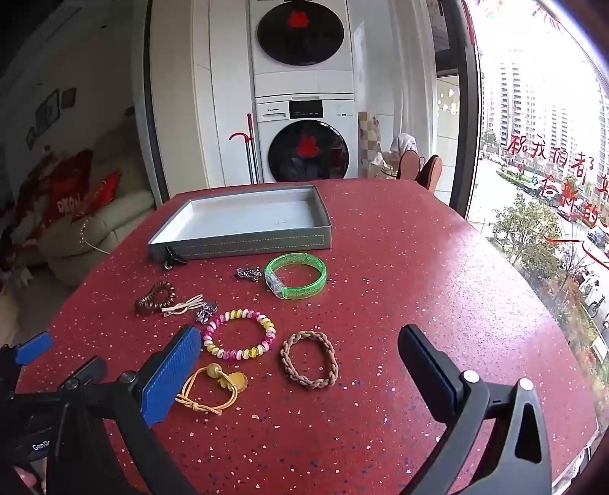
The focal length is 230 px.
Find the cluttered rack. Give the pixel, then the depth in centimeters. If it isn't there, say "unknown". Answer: unknown
Locate a grey tray with one point. If it isn't there, say "unknown". Answer: (244, 240)
